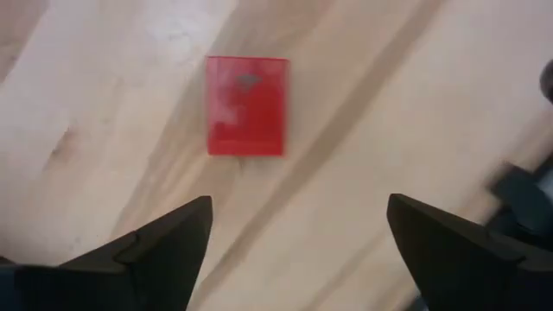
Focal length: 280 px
I need to know: is the surface at 162,158 over 44cm from the camera?
No.
How far back from the lens is the surface at 340,146?
19.1cm.
From where the camera sits, does the surface at 204,27 lie nearer than the surface at 520,136?
Yes.
How far does the surface at 28,209 lie from the point of view of this shot?
18.7cm.
distance camera the surface at 412,13
17.4cm.
What distance separates the surface at 512,148 from the camera?
19.9cm.
